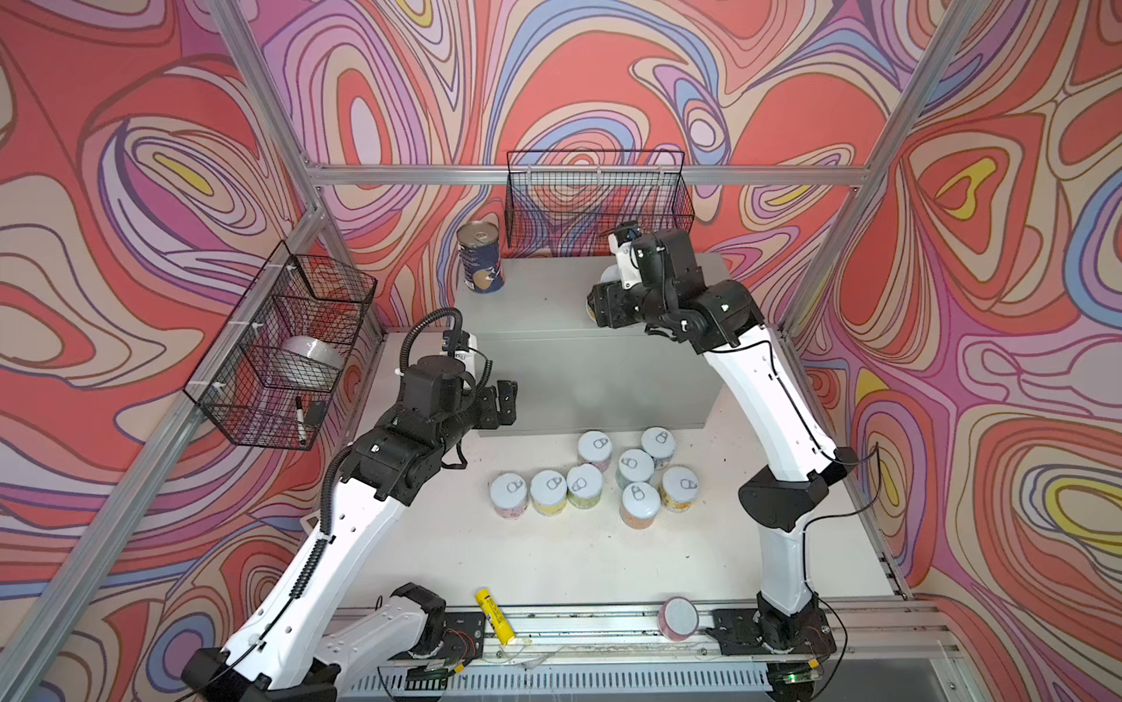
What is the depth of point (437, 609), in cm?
66.6
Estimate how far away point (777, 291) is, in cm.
120.2
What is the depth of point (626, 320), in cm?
64.7
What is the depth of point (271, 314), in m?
0.77
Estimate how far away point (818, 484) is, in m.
0.47
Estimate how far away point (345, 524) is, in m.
0.42
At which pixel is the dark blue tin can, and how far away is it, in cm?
(478, 241), 73.4 cm
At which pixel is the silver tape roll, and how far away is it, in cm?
(311, 361), 71.4 cm
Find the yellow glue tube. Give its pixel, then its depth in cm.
(505, 633), 73.9 cm
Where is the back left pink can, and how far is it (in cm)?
(595, 447), 92.9 cm
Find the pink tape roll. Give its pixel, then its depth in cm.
(678, 617), 72.8 cm
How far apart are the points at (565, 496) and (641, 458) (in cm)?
18.3
